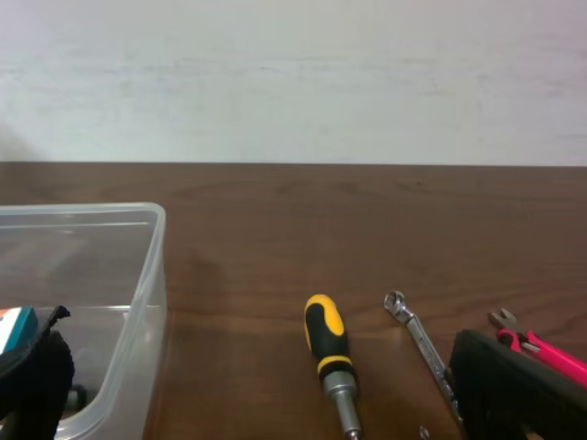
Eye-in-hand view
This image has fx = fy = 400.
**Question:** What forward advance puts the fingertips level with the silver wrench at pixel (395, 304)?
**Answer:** About 20.7 centimeters

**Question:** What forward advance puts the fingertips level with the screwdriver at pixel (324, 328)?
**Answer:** About 15.7 centimeters

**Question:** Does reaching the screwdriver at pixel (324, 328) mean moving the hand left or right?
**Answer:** Right

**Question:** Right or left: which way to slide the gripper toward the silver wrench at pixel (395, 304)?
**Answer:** Right

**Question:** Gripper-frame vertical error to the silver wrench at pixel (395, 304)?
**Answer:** Down 13.7 centimeters

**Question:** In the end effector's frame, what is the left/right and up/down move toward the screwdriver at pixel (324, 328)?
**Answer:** Right 4.8 centimeters, down 12.0 centimeters

